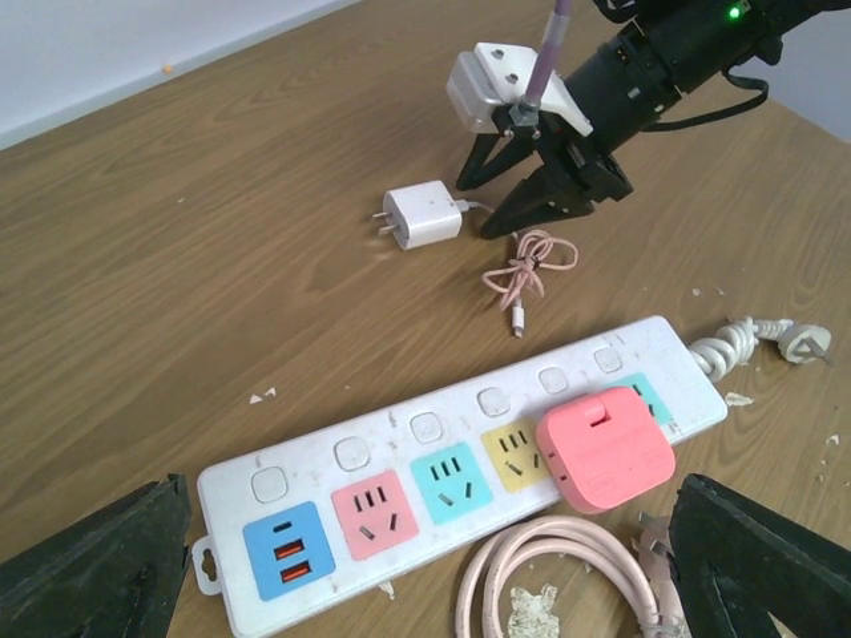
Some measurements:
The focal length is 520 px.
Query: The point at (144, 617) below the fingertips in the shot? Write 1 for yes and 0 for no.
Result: 1.
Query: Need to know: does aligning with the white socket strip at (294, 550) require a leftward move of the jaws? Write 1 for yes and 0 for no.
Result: 1
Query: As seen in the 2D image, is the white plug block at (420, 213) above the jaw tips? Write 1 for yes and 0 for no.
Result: 1.
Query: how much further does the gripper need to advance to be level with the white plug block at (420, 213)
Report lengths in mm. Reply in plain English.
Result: Measured along the approach axis, the fingertips are short of the white plug block at (420, 213) by 288 mm.
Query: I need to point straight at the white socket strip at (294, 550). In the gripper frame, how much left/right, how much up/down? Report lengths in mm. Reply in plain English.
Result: The in-plane displacement from the gripper axis to the white socket strip at (294, 550) amounts to 60 mm to the left and 124 mm down.
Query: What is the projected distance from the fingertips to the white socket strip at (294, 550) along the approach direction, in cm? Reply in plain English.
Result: Measured along the approach axis, the fingertips are short of the white socket strip at (294, 550) by 9.9 cm.
